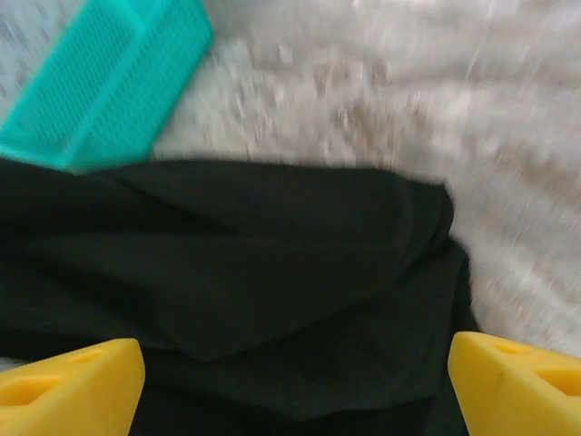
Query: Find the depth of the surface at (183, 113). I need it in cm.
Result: 51.8 centimetres
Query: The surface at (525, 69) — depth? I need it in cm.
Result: 30.7 centimetres
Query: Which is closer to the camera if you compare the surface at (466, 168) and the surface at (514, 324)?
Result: The surface at (514, 324)
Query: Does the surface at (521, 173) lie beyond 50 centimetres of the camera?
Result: No
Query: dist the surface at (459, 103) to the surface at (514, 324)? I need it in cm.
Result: 19.7 centimetres
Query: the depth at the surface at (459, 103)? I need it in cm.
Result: 32.3 centimetres
